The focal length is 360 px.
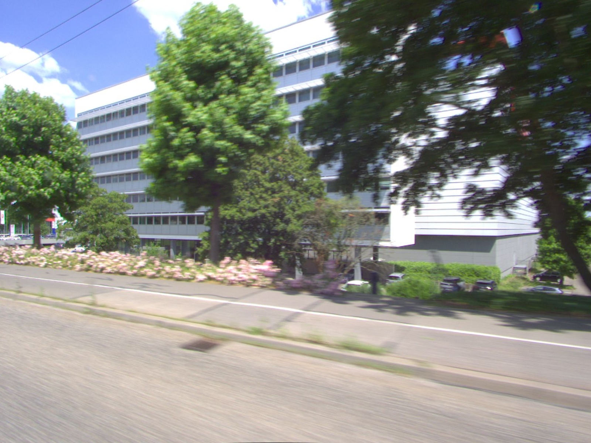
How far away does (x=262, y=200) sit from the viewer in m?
23.9

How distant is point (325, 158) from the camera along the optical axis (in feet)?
36.1

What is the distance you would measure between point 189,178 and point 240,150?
1.79 metres

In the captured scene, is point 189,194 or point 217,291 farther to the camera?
point 189,194

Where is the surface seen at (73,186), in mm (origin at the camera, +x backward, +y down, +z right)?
(-16837, -1605, -10714)

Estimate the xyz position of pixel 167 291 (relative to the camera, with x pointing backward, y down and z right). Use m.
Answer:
(-8.43, 1.61, -3.04)

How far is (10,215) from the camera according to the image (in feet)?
52.4

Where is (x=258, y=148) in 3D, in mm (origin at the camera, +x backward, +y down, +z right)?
(-10860, -2111, -1139)

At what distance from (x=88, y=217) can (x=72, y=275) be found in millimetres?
29298

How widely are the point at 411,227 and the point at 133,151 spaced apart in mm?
43876

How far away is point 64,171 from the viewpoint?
16.5m

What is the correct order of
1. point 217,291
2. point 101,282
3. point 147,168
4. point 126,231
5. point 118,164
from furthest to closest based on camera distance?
point 118,164 → point 126,231 → point 147,168 → point 101,282 → point 217,291

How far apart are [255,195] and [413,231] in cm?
2498

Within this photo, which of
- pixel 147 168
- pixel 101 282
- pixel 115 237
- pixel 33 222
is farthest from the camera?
pixel 115 237

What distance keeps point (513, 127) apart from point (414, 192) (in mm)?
5948

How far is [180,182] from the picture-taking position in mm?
10103

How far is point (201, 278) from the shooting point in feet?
32.1

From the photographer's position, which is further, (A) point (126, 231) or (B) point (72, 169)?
(A) point (126, 231)

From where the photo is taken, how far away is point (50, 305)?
7273 millimetres

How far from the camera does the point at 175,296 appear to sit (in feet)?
25.3

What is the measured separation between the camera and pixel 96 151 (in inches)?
2462

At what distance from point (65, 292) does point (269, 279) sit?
480 cm

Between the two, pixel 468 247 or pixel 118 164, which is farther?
pixel 118 164
